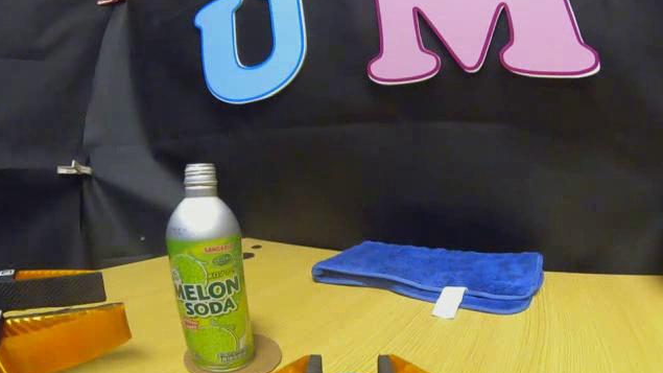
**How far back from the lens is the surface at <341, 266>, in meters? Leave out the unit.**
0.529

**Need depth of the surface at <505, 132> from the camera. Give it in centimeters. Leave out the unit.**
46.5

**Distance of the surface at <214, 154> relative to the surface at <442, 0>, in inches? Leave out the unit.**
26.6

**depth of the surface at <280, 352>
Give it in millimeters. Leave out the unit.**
288

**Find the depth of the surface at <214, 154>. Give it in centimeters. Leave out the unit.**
84.7

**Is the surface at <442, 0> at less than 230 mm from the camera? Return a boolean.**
false

